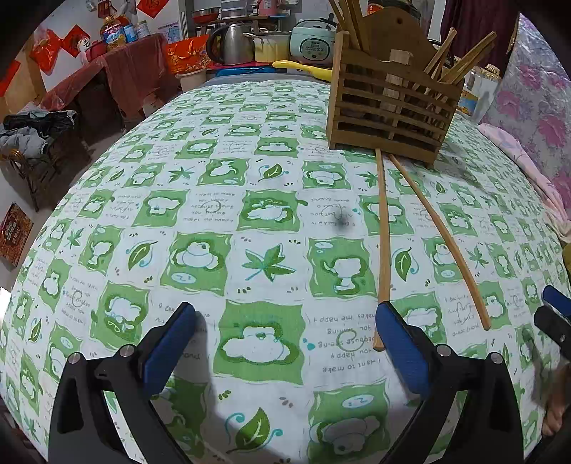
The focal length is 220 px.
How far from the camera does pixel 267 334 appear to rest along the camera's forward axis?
10.7 centimetres

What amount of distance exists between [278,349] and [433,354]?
73mm

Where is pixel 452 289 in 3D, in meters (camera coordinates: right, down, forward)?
(0.123, 0.034, 0.127)

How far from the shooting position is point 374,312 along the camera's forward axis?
117 mm

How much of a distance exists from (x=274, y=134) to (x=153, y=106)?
1.916m

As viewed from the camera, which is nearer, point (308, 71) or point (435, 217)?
point (435, 217)

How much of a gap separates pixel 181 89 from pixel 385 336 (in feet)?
7.812

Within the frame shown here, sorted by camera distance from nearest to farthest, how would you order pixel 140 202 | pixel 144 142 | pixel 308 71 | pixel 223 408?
pixel 223 408
pixel 140 202
pixel 144 142
pixel 308 71

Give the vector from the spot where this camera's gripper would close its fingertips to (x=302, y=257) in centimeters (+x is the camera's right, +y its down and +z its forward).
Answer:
(1.0, -2.6, 0.7)

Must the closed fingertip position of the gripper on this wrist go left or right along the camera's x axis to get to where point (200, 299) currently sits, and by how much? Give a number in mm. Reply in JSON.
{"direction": "left", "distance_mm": 49}

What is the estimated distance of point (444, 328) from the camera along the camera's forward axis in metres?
0.109

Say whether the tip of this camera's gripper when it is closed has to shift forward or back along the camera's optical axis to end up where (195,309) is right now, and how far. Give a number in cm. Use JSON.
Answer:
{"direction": "back", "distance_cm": 1.9}

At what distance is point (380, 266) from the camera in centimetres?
13.6

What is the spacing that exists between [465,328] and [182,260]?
0.201m

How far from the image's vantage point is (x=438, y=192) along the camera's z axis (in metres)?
0.196

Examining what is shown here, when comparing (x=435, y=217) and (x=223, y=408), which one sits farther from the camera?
(x=435, y=217)

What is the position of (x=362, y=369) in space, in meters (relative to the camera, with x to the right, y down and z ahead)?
(0.040, 0.066, 0.096)

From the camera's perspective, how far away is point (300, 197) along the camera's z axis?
0.172 meters

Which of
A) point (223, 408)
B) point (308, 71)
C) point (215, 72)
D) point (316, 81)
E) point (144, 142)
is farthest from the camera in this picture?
point (215, 72)

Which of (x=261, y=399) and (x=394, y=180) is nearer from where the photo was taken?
(x=261, y=399)

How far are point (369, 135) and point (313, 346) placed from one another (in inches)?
8.51

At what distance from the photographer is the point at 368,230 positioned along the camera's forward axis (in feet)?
0.509

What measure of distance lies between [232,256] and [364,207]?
10.9 centimetres

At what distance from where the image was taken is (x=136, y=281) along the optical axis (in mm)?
118

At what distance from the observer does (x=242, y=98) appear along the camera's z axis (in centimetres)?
34.4

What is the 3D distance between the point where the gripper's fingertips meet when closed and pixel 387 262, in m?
0.073

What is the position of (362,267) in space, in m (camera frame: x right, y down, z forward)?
(0.048, 0.016, 0.135)
